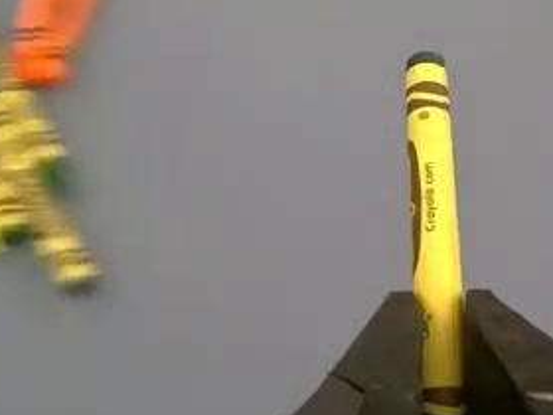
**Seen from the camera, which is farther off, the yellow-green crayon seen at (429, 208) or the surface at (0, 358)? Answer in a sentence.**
The surface at (0, 358) sits farther back.

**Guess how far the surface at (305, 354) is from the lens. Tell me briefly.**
Roughly 22.0 centimetres from the viewpoint.

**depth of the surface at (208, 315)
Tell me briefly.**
22.4 centimetres from the camera.

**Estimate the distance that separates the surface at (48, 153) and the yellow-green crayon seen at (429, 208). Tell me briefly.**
Estimated: 16.6 centimetres.

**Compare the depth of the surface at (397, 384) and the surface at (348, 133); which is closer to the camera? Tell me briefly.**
the surface at (397, 384)

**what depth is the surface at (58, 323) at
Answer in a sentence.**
The depth is 21.8 centimetres.

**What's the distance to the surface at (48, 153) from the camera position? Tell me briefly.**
Depth: 23.7 centimetres.

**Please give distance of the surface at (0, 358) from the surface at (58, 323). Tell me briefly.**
roughly 1.9 centimetres

